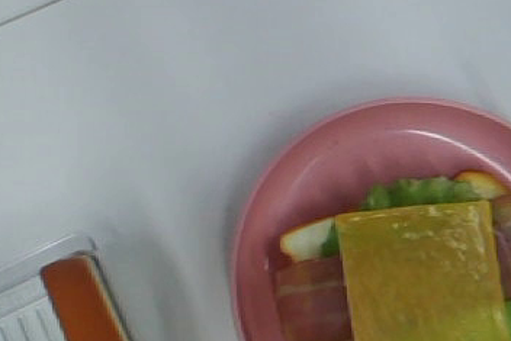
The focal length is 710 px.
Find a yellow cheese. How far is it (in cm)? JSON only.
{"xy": [421, 270], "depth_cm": 37.6}
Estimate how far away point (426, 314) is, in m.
0.371
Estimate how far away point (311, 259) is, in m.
0.385
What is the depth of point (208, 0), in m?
0.450
